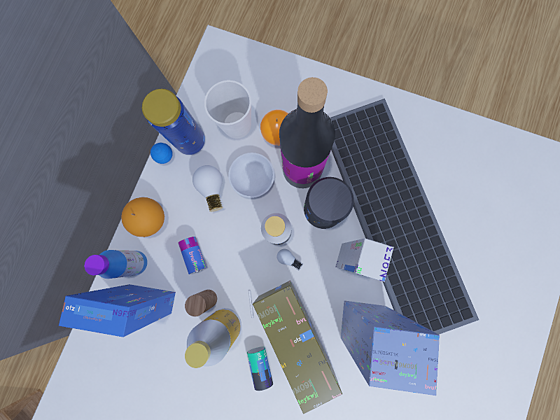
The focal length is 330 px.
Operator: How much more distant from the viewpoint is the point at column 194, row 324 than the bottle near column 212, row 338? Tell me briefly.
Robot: Close to 14.8cm.
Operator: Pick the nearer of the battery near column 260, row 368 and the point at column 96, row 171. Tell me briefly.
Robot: The battery near column 260, row 368 sits closer.
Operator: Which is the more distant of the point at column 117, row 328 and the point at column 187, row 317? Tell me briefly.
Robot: The point at column 187, row 317, I'd say.
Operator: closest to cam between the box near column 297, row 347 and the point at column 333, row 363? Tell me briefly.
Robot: The nearer one is the box near column 297, row 347.
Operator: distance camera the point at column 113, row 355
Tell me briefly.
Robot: Depth: 59.1cm.
